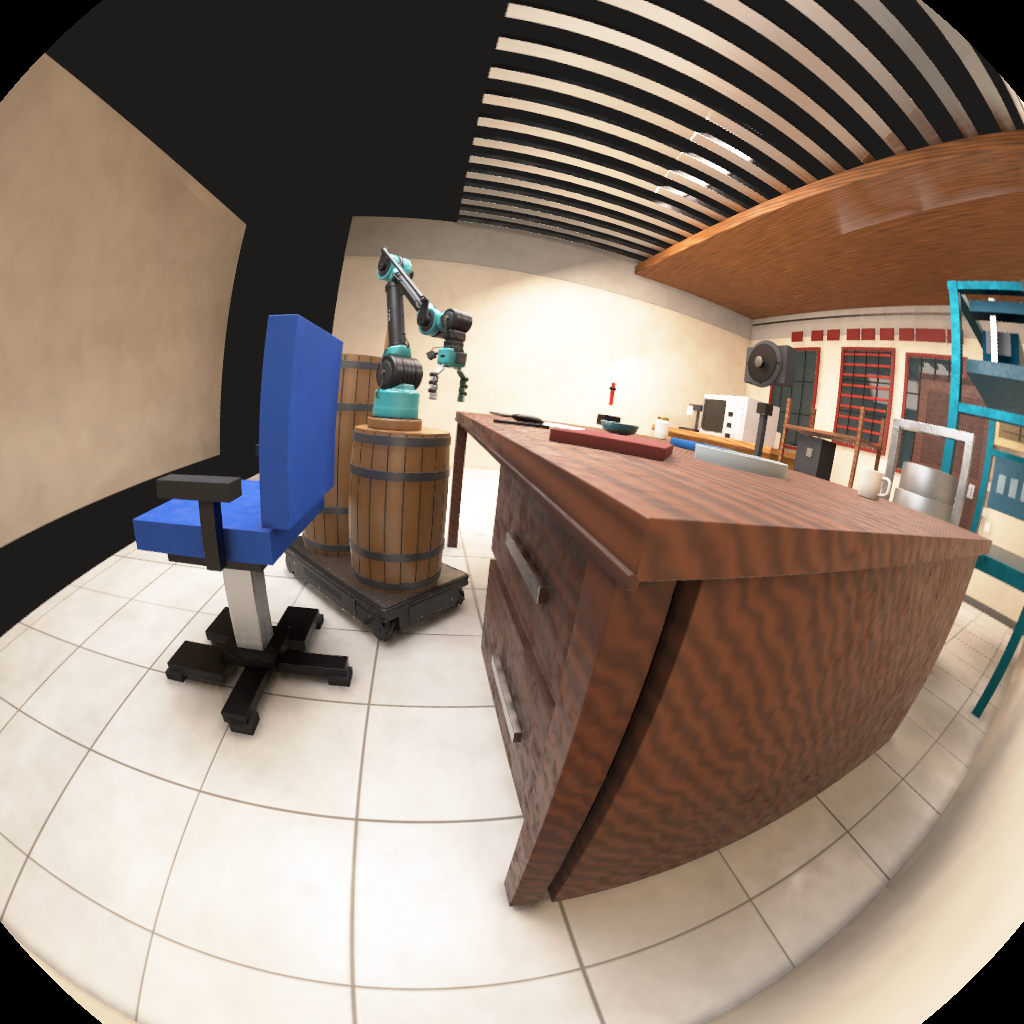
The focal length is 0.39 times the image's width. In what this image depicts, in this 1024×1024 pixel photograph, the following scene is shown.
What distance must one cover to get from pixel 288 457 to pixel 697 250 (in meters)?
4.784

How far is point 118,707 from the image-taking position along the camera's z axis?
64.1cm

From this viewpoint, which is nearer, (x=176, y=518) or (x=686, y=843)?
(x=686, y=843)

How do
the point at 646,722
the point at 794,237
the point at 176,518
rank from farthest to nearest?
the point at 794,237
the point at 176,518
the point at 646,722

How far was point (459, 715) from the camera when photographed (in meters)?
1.040

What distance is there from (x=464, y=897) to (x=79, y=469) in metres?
3.787

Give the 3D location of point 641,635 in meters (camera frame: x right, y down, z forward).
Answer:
(0.112, 0.107, 0.319)

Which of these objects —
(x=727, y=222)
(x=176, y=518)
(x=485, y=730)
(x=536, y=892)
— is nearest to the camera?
(x=536, y=892)

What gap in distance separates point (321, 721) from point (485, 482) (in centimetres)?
357.9

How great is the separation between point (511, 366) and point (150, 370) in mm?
4282

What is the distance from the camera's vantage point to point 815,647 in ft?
1.218

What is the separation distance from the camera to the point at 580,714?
1.098 ft

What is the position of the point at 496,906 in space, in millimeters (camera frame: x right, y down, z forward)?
(-30, 757, 488)

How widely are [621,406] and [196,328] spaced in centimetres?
567.6

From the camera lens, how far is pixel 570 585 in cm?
50.9

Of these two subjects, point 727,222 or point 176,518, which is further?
point 727,222

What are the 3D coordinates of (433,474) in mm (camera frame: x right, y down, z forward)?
(-268, -128, 1328)

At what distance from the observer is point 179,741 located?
65.4cm

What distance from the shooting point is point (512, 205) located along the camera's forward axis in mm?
3533

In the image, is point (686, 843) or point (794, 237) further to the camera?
point (794, 237)

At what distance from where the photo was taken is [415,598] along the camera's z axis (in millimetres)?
1377

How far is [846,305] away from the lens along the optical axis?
3.331 m

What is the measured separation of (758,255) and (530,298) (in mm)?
2914
